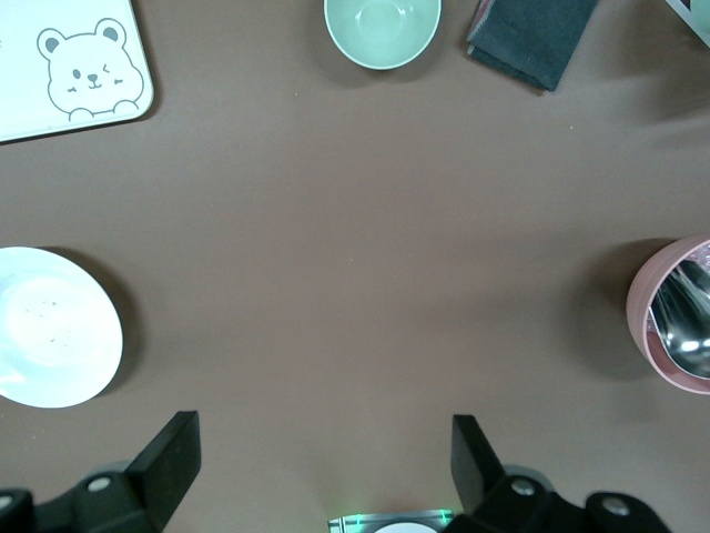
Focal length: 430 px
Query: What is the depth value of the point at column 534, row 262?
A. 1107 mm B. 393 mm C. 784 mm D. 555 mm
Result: D
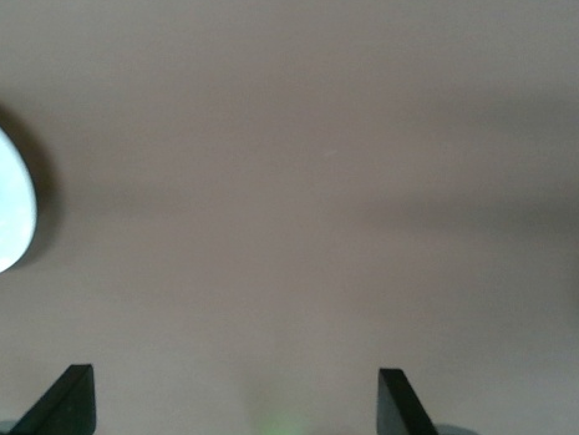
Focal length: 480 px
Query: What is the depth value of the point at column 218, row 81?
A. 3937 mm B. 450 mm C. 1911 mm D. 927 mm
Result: B
